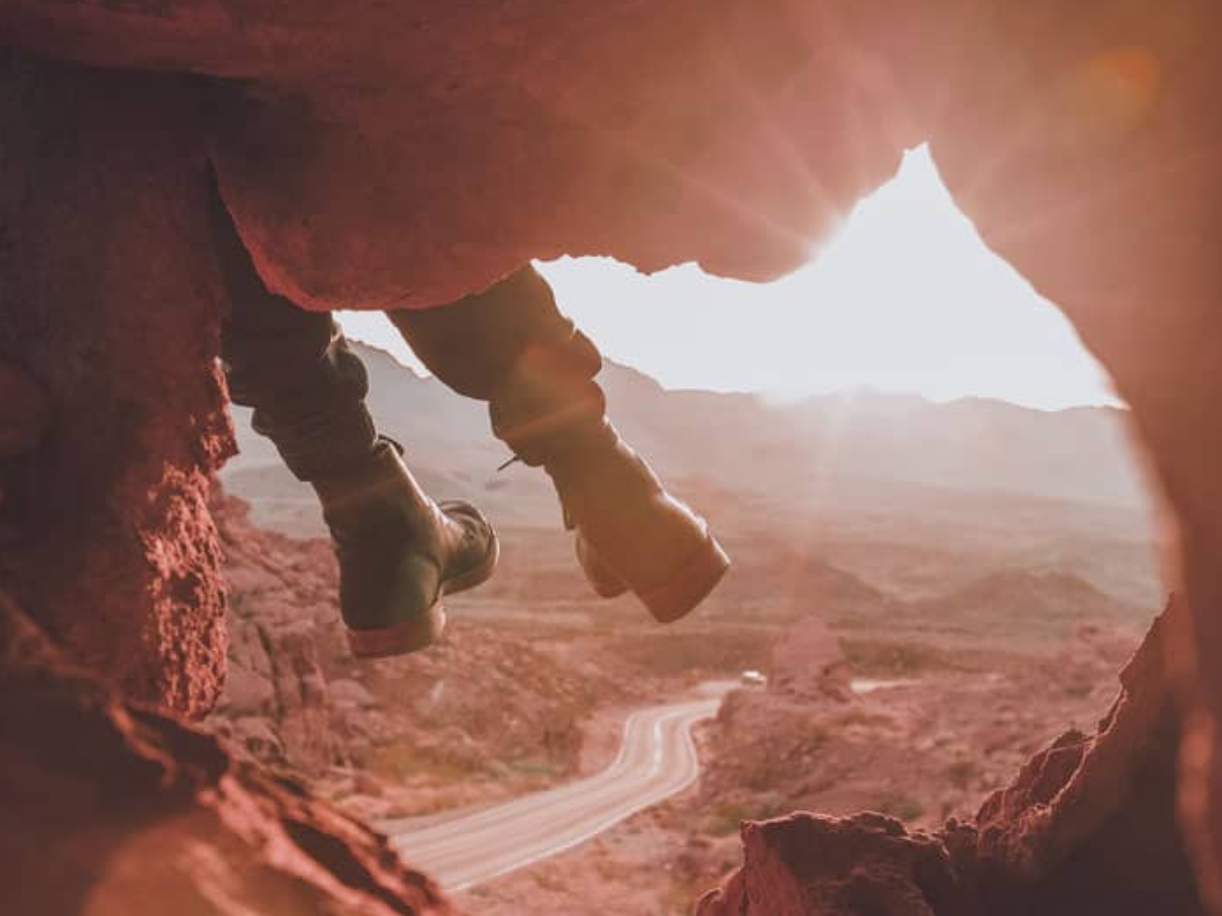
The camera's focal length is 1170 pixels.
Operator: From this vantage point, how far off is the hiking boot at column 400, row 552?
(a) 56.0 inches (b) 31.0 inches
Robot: (a) 56.0 inches
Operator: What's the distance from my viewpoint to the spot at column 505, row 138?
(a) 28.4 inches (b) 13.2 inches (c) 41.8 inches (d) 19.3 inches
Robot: (c) 41.8 inches
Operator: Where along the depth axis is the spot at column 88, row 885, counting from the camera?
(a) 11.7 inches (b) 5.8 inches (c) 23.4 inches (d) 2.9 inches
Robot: (c) 23.4 inches
